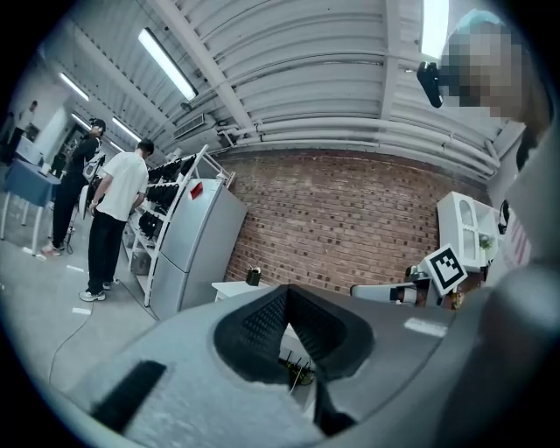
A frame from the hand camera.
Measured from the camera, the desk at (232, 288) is eight hundred forty-five millimetres away.
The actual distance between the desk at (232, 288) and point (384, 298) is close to nine hundred thirty-seven millimetres.
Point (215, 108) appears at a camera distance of one thousand six hundred seventy millimetres.
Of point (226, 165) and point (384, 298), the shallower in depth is point (384, 298).
